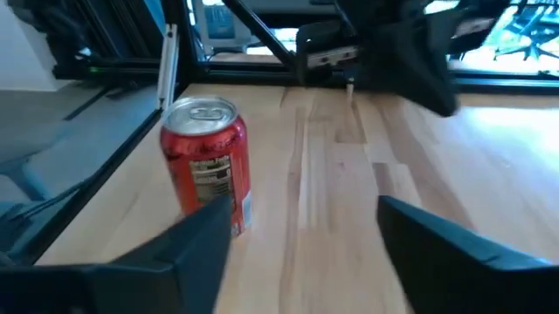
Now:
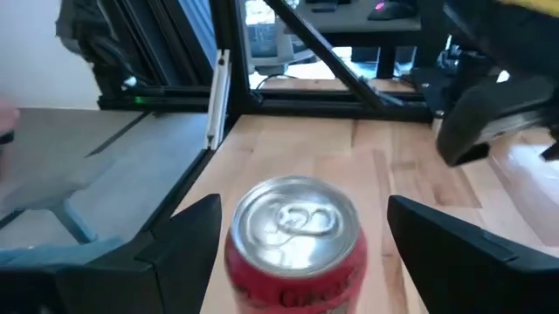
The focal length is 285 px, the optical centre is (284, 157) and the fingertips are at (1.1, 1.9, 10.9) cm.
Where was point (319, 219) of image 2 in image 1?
[215, 113]
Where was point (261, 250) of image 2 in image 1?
[179, 126]
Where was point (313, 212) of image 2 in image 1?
[212, 111]
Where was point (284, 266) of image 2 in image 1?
[191, 131]
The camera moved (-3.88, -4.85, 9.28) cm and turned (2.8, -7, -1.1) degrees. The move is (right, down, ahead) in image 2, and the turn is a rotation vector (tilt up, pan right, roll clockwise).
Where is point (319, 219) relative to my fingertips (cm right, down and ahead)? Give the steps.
In image 1: (215, 113)
Lens distortion: small
Without the rotation = (215, 113) rotated by (-2.8, 7, 1.1) degrees = (252, 127)
Shift in y = 127 − 219 = -92 px
Pixels from centre = 127 − 157 = -30 px
Depth = (focal length × move down − pixels from centre × move ahead) / shift = (285 × (-4.85) − (-30) × 9.28) / (-92) = (-1382.25 − (-278.4)) / (-92) = -1103.85 / (-92) = 12.0 cm
Right of the camera = (x − centre x) × depth / focal length = (319 − 284) × 12.0 / 285 = 1.5 cm
Down from the camera = (y − centre y) × depth / focal length = (219 − 157) × 12.0 / 285 = 2.6 cm
From the fingertips = (right, down, depth) − fingertips = (1.5, 2.6, 12.0) − (1.1, 1.9, 10.9) = (0.4, 0.7, 1.1) cm
Is that point where the fingertips would close? maybe
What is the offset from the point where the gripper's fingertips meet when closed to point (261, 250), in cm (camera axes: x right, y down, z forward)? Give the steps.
In image 1: (179, 126)
Lens distortion: small
Without the rotation = (179, 126) rotated by (-2.8, 7, 1.1) degrees = (218, 139)
Shift in y = 139 − 250 = -111 px
Pixels from centre = 139 − 157 = -18 px
Depth = (focal length × move down − pixels from centre × move ahead) / shift = (285 × (-4.85) − (-18) × 9.28) / (-111) = (-1382.25 − (-167.04)) / (-111) = -1215.21 / (-111) = 10.9 cm
Right of the camera = (x − centre x) × depth / focal length = (261 − 284) × 10.9 / 285 = -0.9 cm
Down from the camera = (y − centre y) × depth / focal length = (250 − 157) × 10.9 / 285 = 3.6 cm
From the fingertips = (right, down, depth) − fingertips = (-0.9, 3.6, 10.9) − (1.1, 1.9, 10.9) = (-2.0, 1.7, 0.0) cm
Is that point where the fingertips would close? maybe
